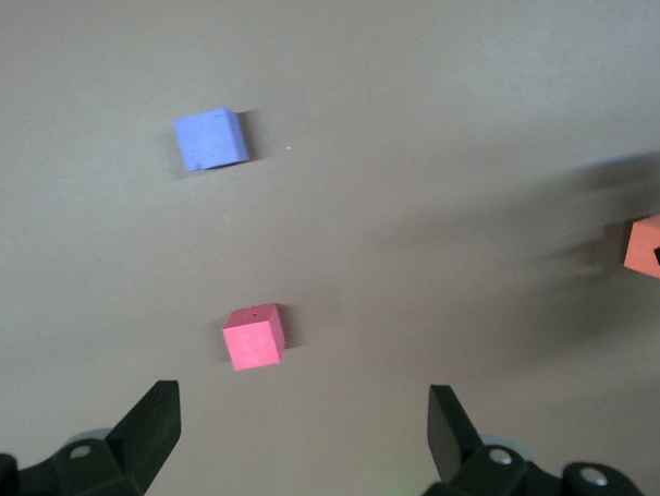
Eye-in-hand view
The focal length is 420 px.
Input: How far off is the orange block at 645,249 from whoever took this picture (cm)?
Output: 50.5
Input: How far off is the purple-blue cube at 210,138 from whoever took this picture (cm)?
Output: 47.0
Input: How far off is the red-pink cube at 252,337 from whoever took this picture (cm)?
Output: 52.5
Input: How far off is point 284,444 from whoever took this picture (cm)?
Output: 62.7
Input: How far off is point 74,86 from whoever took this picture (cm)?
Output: 51.2
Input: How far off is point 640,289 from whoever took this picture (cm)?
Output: 56.8
